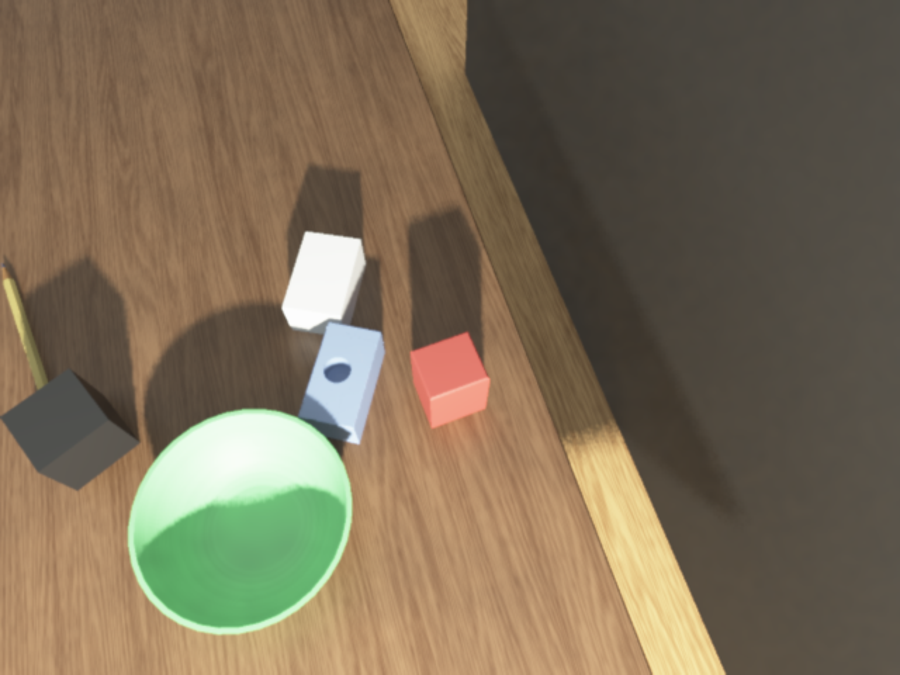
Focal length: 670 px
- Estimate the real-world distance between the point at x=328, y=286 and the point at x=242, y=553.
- 19 centimetres
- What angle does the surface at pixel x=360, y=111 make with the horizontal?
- 0°
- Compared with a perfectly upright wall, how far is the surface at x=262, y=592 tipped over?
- 48°
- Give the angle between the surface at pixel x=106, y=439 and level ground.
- 90°
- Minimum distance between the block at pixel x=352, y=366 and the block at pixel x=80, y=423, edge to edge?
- 12 centimetres
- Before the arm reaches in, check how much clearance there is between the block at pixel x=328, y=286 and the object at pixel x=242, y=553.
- 8 centimetres
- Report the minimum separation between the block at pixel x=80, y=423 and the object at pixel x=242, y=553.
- 4 centimetres
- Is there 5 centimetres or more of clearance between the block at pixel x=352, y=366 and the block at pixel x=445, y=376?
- No
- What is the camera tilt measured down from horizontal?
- 64°
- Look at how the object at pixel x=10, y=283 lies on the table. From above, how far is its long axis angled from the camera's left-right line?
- 60°
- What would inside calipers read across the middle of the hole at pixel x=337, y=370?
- 2 centimetres
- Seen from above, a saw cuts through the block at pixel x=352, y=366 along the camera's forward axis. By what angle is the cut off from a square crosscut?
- 78°
